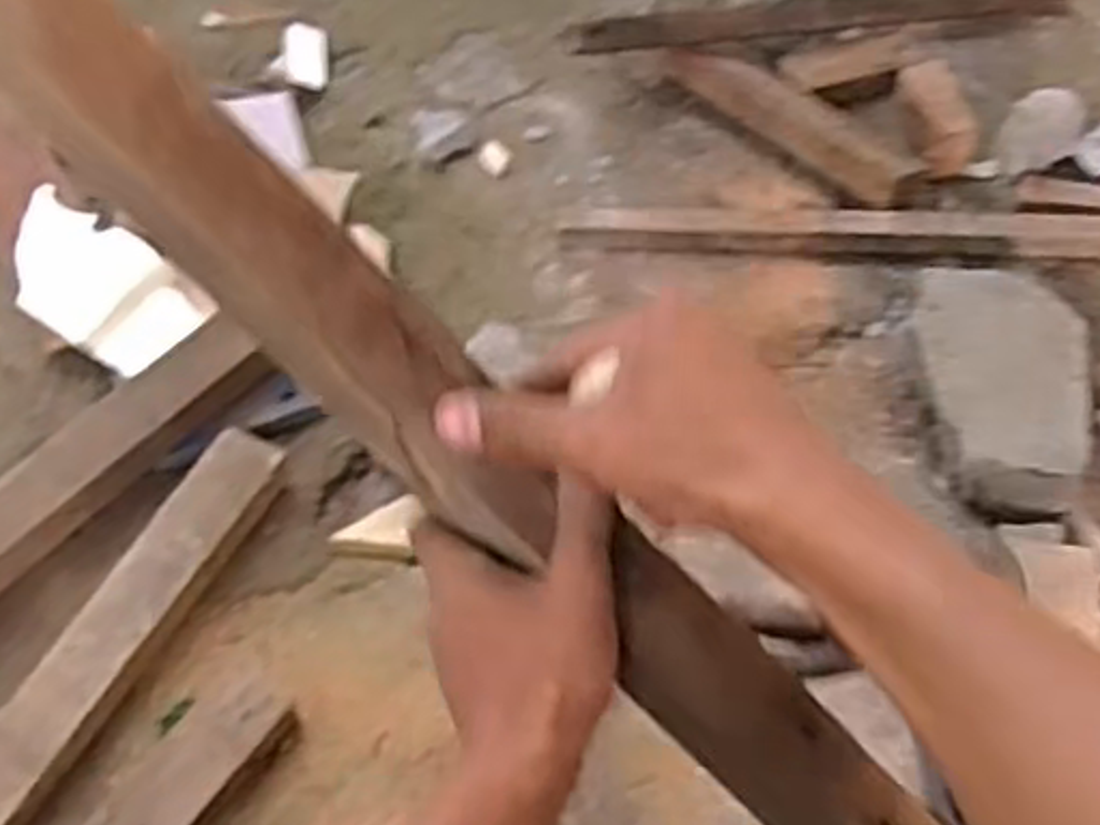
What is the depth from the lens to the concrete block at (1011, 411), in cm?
110.3
